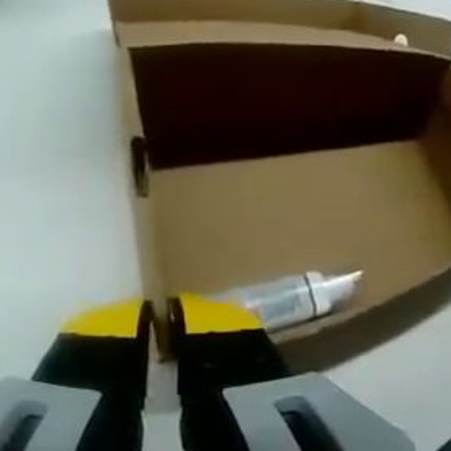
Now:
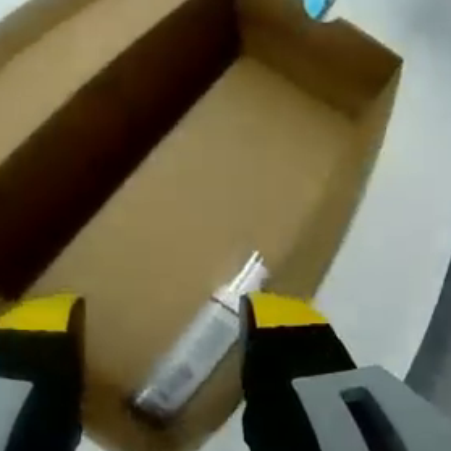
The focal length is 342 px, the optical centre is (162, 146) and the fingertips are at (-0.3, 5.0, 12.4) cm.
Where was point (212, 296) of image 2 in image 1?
[305, 276]
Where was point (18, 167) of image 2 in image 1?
[217, 60]
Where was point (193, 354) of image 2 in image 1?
[264, 307]
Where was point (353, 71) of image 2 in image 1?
out of view
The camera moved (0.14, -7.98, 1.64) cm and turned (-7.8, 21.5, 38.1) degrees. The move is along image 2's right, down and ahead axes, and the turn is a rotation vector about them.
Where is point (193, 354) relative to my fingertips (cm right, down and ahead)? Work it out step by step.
In image 1: (264, 307)
Lens distortion: too large to triangulate
Depth ~ 16.4 cm
Right of the camera ~ 1.7 cm
Down from the camera ~ 11.6 cm
Offset = (right, down, depth) - fingertips = (1.7, 11.6, 16.4) - (-0.3, 5.0, 12.4) = (2.0, 6.6, 4.0) cm
Between the fingers? no
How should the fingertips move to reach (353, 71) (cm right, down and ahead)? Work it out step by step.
In image 1: out of view, so can't triangulate
Depth ~ 23.8 cm
Right of the camera ~ 15.2 cm
Down from the camera ~ -5.9 cm
Offset = (right, down, depth) - fingertips = (15.2, -5.9, 23.8) - (-0.3, 5.0, 12.4) = (15.5, -10.9, 11.4) cm
Between the fingers? no
